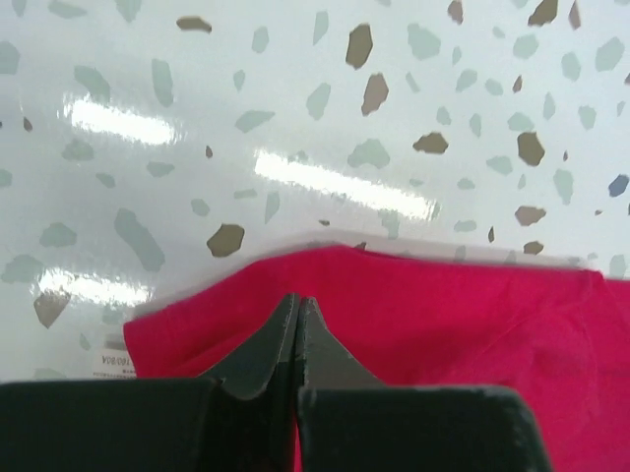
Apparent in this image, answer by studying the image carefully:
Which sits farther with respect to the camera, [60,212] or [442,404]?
[60,212]

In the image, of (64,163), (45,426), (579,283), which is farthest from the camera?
(579,283)

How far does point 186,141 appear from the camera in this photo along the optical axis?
0.17 meters

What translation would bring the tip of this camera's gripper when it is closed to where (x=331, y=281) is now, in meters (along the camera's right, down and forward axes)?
(0.013, -0.004, 0.038)

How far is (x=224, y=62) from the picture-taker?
0.556 feet

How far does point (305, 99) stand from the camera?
7.11 inches

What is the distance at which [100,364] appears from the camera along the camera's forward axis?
0.18 meters

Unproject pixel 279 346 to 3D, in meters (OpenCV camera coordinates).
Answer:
(-0.010, 0.026, 0.093)

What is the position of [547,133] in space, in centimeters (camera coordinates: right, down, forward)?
(12.8, -6.0, 21.5)

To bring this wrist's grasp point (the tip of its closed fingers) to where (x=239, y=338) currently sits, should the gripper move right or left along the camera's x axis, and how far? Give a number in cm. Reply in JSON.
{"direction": "left", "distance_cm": 2.9}

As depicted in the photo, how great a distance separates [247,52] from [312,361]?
0.14 meters

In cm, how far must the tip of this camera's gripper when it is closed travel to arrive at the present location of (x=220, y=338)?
5.2

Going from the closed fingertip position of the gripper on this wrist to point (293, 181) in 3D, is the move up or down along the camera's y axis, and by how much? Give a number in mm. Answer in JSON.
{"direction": "up", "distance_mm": 52}

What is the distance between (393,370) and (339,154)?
11.7 cm

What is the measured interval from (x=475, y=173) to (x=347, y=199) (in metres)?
0.07

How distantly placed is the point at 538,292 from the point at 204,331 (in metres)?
0.18

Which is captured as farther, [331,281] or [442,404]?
[331,281]

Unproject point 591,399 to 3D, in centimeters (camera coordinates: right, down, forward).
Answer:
(17.3, 10.3, 24.3)

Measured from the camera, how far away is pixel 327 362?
0.08 meters

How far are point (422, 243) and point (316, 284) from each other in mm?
66

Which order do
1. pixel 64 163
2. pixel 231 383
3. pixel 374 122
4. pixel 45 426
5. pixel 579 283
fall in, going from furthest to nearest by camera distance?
pixel 579 283 → pixel 374 122 → pixel 64 163 → pixel 231 383 → pixel 45 426

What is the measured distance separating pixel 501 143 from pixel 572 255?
8.9 centimetres

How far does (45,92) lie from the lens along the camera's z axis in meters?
0.16

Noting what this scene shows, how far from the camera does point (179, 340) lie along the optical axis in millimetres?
172

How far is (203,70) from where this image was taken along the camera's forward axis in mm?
168

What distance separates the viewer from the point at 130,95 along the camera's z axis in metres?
0.16

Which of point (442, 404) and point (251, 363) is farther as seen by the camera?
point (251, 363)
